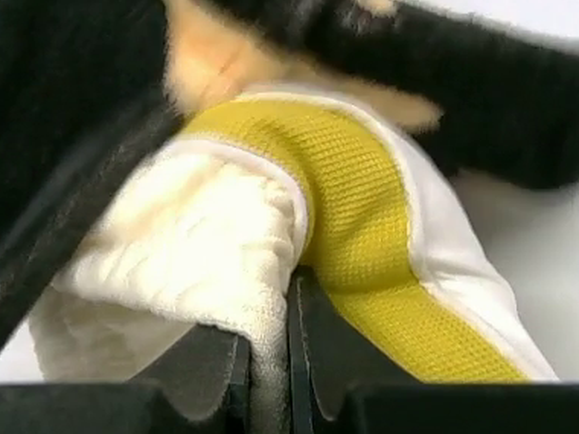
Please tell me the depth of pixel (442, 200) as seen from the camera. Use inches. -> Somewhere near 5.5 inches.
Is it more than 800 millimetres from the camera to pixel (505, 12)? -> No.
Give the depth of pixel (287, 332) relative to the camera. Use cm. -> Around 10.3 centimetres.
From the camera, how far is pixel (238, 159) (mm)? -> Depth: 123 millimetres.
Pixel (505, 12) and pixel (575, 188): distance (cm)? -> Just about 12.2 centimetres.
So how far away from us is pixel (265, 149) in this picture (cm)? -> The camera is 12.4 centimetres from pixel (265, 149).
